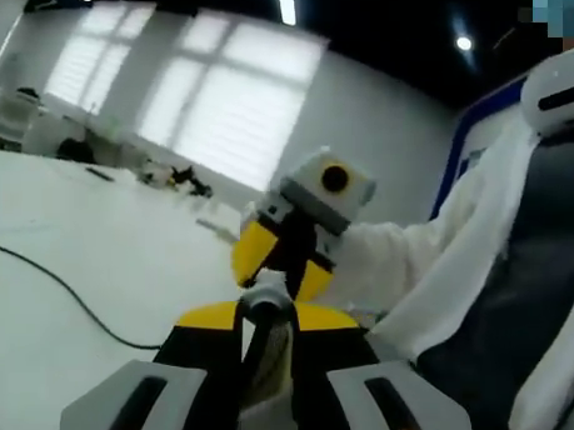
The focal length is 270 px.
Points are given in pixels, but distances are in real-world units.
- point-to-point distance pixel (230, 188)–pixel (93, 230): 192 cm
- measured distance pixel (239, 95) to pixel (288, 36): 85 cm
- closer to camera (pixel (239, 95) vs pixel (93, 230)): pixel (93, 230)
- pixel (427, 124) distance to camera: 234 cm
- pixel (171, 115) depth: 243 cm
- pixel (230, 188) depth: 250 cm
